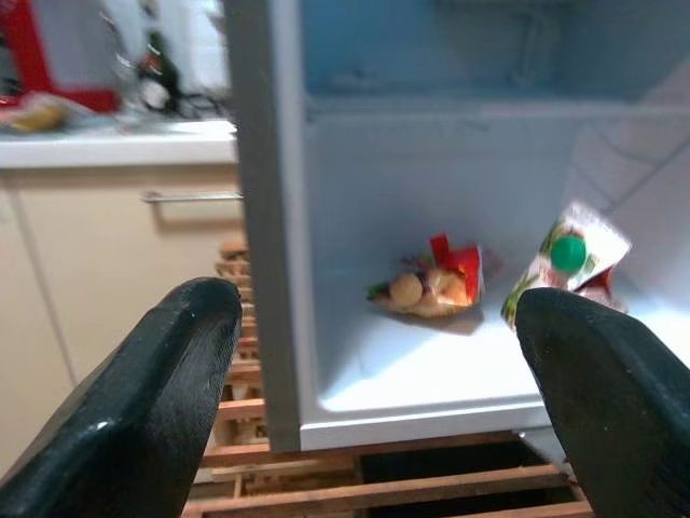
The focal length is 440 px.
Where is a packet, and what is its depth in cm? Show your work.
Position in the image: (446, 283)
Endpoints: (400, 313), (480, 249)
Span in the image = sqrt((480 - 400)^2 + (313 - 249)^2) = 102 px
True span: about 9.1 cm
Distance = focal length * true span / span in the image = 440 * 9.1 / 102 = 39.3 cm
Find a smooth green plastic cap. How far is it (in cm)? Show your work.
Position in the image: (568, 250)
Endpoints: (568, 235), (568, 272)
Span in the image = 272 - 235 = 37 px
True span: about 2.9 cm
Distance = focal length * true span / span in the image = 440 * 2.9 / 37 = 34.5 cm
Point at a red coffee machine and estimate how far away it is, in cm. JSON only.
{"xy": [58, 40], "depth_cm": 85.8}
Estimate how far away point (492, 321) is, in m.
0.401
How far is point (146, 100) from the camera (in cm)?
98.0
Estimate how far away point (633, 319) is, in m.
0.074
